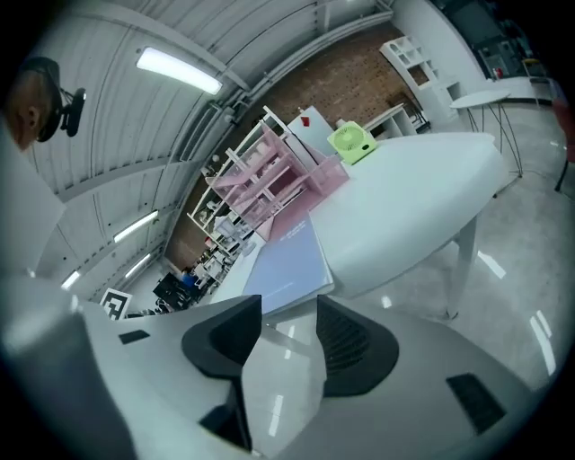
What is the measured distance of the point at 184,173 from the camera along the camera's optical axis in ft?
9.721

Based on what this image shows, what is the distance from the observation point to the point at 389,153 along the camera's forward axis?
0.919 ft

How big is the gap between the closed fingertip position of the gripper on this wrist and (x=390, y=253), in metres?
0.131

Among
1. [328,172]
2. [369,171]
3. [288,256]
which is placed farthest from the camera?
[328,172]

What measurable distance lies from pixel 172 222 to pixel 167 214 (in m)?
0.814

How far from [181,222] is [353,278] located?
5345 millimetres

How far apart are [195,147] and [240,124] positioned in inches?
41.74

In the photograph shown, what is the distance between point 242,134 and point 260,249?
310.1 centimetres

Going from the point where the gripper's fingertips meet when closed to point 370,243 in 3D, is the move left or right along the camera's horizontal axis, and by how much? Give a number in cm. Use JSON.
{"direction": "right", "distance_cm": 10.6}

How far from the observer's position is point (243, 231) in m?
2.946

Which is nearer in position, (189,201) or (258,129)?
(258,129)

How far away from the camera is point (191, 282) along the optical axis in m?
4.131

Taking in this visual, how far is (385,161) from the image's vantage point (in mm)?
264

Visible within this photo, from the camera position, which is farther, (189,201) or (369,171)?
(189,201)

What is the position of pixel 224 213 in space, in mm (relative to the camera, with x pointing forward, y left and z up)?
(3393, 1627, 417)

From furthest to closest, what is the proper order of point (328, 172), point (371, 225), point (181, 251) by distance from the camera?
point (181, 251)
point (328, 172)
point (371, 225)

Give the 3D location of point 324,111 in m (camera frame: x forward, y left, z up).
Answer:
(2.035, -0.738, 2.218)

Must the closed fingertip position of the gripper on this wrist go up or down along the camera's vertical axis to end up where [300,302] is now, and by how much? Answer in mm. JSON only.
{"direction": "down", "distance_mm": 35}

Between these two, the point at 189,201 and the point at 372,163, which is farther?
the point at 189,201

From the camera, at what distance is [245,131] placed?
2.469m

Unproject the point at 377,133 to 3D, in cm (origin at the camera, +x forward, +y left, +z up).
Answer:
(191.9, -171.3, 178.3)

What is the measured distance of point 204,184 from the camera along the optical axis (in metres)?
3.205

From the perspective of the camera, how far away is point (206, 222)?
10.088 ft

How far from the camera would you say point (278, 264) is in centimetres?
24.8

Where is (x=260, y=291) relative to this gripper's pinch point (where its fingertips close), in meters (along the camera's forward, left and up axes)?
(0.111, 0.037, -0.054)

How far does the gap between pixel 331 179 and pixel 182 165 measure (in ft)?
12.232

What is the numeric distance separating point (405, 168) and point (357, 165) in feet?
0.760
